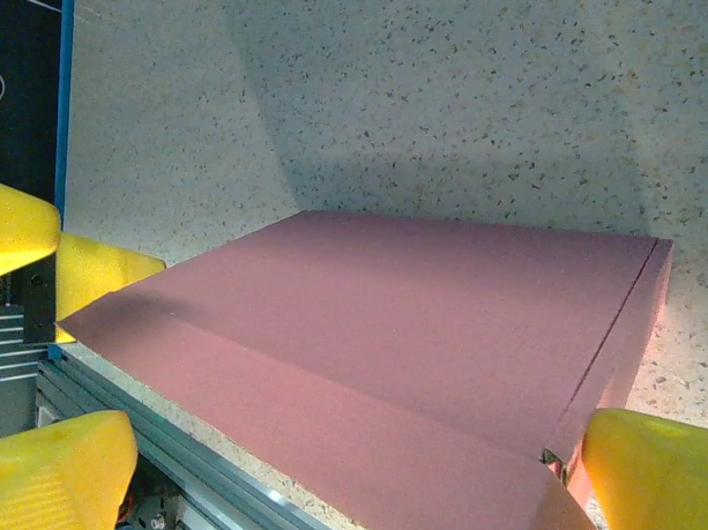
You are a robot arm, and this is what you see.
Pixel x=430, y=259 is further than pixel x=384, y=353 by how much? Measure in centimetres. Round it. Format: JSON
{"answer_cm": 6}
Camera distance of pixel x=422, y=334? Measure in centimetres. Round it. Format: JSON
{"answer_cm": 14}
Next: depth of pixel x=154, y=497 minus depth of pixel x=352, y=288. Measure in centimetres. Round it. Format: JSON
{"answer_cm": 25}
